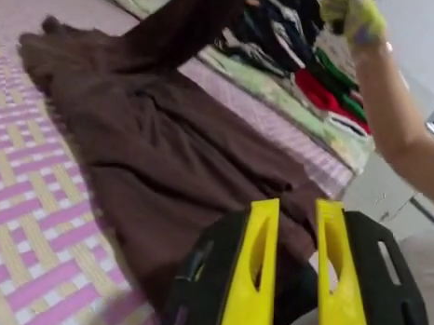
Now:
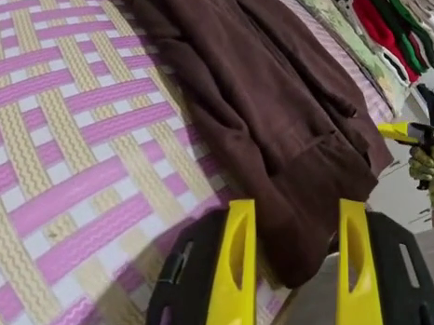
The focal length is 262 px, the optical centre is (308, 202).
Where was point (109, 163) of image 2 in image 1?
[68, 263]
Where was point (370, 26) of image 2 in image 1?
[313, 96]
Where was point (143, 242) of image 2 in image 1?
[93, 316]
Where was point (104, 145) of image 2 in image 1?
[65, 251]
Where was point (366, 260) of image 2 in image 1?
moved
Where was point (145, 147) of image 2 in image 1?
[94, 250]
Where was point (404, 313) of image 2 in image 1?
on the gripper
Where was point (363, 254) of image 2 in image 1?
moved
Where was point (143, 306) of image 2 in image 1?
out of view
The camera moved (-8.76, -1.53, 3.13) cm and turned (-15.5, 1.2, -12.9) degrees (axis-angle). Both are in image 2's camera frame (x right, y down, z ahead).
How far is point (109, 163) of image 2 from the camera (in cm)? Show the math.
Same point in image 1: (68, 263)
Lens distortion: too large to triangulate
Depth by eye ≈ 12.3 cm
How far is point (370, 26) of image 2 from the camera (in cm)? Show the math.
Same point in image 1: (313, 96)
Lens distortion: too large to triangulate
Depth by eye ≈ 71.7 cm
